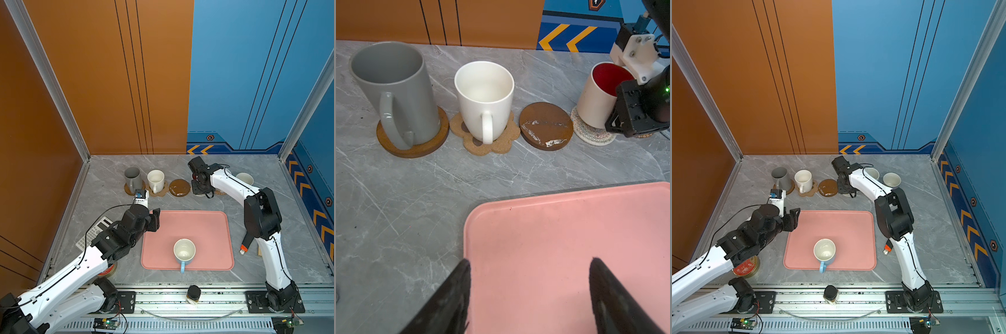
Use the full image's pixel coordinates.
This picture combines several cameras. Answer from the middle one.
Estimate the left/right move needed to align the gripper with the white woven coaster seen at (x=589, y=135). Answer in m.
Right by 0.122 m
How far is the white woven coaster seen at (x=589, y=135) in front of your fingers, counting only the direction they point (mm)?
312 mm
